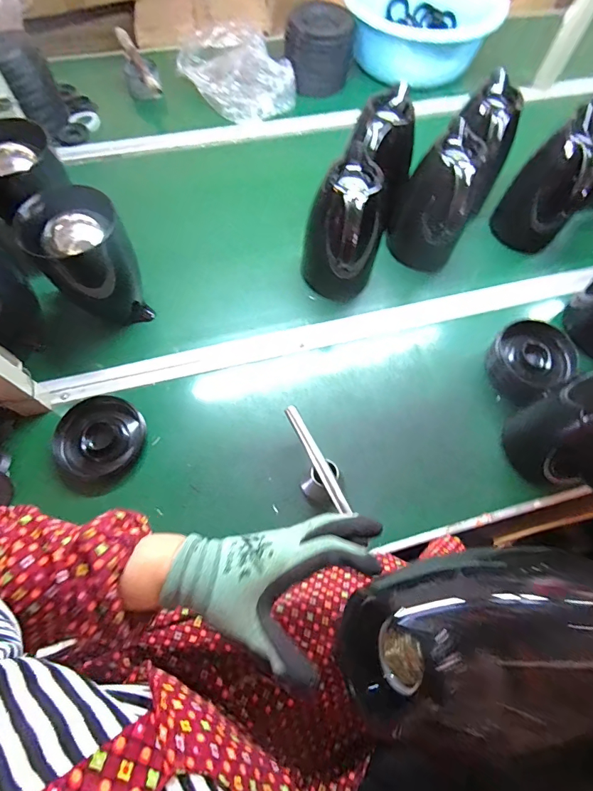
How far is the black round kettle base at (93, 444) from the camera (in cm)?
57.9
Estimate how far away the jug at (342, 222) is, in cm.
64.4
